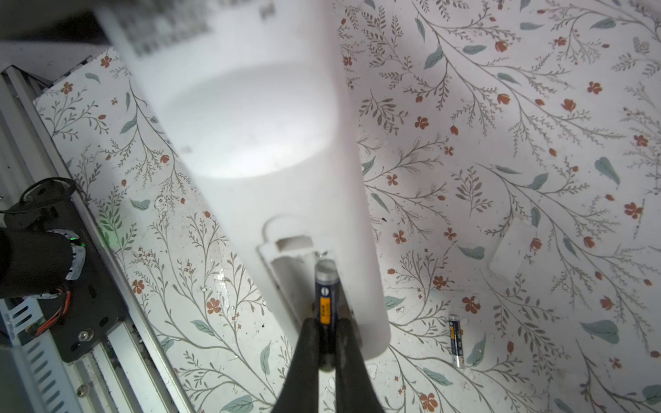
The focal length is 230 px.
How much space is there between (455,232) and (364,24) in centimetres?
28.8

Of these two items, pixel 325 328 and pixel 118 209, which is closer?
pixel 325 328

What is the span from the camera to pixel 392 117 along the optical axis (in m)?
0.289

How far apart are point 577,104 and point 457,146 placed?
0.155 metres

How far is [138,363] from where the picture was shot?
24.4cm

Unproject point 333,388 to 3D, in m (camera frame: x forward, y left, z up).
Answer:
(0.227, -0.005, -0.173)

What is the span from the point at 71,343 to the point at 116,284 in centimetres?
6.1

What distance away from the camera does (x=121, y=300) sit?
0.845ft

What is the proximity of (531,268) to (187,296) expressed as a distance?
370 millimetres

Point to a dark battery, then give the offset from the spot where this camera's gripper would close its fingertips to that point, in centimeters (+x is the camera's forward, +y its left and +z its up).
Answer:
[325,297], offset (-0.9, 0.0, 1.7)

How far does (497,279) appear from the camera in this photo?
0.787ft

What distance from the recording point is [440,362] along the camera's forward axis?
0.226 meters

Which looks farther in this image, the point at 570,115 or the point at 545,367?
the point at 570,115

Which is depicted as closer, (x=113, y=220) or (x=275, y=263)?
(x=275, y=263)

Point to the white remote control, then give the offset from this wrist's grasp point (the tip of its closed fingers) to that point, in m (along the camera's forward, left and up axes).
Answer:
(250,125), offset (-0.042, 0.017, 0.067)

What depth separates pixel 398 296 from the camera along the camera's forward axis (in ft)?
0.794

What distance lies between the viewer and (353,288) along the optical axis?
0.080m

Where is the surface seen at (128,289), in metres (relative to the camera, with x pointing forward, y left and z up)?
(0.263, 0.228, -0.094)

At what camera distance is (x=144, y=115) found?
31.4 centimetres
